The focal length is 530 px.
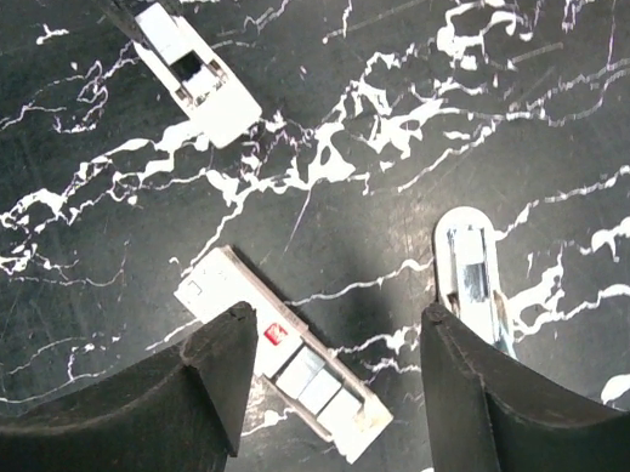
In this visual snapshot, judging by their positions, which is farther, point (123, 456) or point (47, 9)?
point (47, 9)

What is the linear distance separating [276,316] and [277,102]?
10.2 cm

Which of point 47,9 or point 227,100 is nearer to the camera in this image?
point 227,100

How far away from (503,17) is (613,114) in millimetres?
71

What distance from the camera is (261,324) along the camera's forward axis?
0.761 feet

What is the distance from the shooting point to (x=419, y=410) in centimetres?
24.2

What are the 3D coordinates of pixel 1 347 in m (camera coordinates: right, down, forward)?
(-0.150, 0.054, 0.264)

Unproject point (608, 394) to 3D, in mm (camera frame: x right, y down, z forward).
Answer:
(138, 75, 233)

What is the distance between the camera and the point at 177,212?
0.259 meters

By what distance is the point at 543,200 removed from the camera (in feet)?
0.793

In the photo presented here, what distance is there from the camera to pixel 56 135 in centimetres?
26.7

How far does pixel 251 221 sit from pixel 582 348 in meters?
0.168

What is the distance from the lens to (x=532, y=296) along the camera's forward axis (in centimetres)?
24.0

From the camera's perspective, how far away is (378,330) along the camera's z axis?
0.246 m

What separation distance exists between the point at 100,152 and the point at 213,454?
0.646 ft

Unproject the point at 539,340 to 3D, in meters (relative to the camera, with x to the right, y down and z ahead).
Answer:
(0.106, 0.049, 0.238)

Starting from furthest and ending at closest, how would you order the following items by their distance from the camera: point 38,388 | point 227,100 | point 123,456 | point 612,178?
1. point 38,388
2. point 612,178
3. point 227,100
4. point 123,456

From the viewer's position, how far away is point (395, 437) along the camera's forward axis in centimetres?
24.3

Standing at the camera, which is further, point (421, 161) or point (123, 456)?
point (421, 161)

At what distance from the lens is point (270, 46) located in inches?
10.21

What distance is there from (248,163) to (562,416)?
21.2 cm

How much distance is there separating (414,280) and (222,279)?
0.088 metres

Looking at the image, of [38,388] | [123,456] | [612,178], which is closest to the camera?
[123,456]
